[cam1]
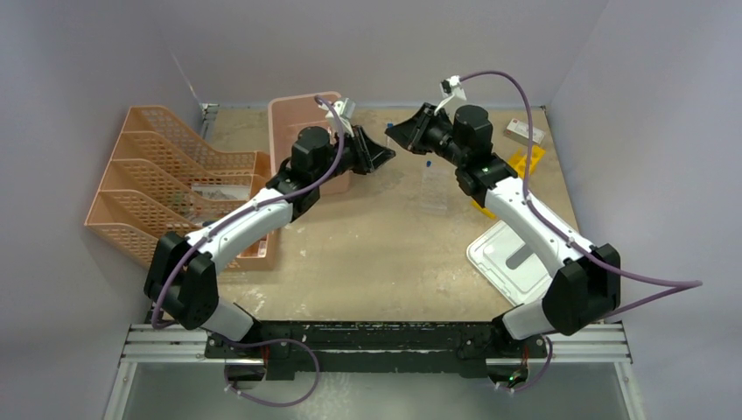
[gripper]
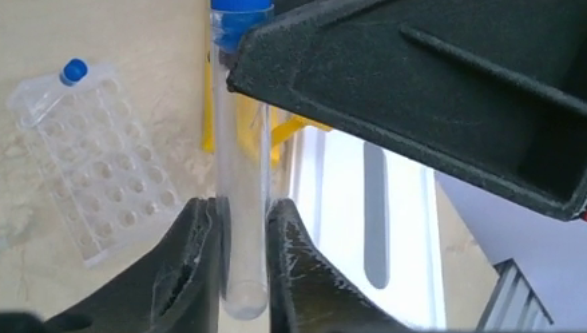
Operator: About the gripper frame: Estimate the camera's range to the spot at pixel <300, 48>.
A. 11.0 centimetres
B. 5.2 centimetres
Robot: A.
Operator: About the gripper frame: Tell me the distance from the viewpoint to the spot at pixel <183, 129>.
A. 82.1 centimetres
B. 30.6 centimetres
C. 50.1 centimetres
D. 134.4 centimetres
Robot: C.
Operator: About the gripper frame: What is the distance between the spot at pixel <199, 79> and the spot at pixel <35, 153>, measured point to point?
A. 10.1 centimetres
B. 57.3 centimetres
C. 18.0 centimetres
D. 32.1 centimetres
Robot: C.
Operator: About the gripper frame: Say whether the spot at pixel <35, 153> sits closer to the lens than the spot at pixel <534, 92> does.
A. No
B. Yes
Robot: A.
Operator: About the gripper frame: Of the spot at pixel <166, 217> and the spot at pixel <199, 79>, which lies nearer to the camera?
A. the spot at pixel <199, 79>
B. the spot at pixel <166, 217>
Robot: B.
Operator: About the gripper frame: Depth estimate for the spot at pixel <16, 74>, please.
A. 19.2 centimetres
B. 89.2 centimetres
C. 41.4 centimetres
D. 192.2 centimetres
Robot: C.
